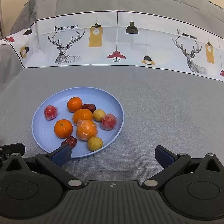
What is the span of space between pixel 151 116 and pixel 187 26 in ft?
1.91

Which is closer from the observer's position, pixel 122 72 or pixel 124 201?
pixel 124 201

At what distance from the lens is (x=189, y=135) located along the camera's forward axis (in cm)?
25.0

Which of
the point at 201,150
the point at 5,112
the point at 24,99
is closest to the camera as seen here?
the point at 201,150

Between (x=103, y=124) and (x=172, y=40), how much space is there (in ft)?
1.82

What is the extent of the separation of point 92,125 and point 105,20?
1.756ft

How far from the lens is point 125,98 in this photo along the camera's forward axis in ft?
1.11

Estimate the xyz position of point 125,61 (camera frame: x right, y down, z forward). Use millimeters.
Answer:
(54, -206, 502)

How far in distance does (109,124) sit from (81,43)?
0.47 meters

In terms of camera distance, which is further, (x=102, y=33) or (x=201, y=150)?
(x=102, y=33)

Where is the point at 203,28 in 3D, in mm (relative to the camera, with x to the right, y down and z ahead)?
(510, -472, 468)

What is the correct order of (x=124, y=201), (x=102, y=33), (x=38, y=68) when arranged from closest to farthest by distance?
(x=124, y=201)
(x=38, y=68)
(x=102, y=33)

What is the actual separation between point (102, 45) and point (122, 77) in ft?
0.76

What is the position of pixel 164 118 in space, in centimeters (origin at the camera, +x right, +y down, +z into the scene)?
(12.3, 1.6, 28.8)

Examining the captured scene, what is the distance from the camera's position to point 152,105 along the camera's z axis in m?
0.32

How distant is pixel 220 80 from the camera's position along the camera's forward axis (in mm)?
475

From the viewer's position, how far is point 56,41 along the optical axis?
0.54 metres

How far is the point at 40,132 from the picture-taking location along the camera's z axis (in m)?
0.24

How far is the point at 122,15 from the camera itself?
19.06 inches

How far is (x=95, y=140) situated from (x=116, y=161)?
0.05 meters

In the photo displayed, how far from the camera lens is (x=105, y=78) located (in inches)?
16.15

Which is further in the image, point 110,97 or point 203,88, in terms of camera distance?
point 203,88

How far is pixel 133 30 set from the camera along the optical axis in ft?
1.66
